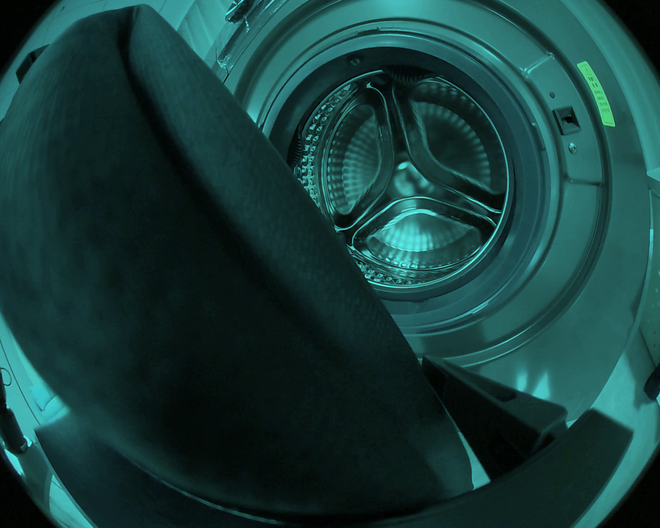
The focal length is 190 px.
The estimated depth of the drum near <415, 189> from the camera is 387mm.
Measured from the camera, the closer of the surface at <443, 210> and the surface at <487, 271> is the surface at <487, 271>.
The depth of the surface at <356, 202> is 489mm.
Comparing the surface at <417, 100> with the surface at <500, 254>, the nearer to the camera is the surface at <500, 254>.
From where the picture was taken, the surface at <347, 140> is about 438mm away.
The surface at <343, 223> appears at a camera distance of 542mm.
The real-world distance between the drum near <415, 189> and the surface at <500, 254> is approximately 290mm.
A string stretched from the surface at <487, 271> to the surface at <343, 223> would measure 421mm.
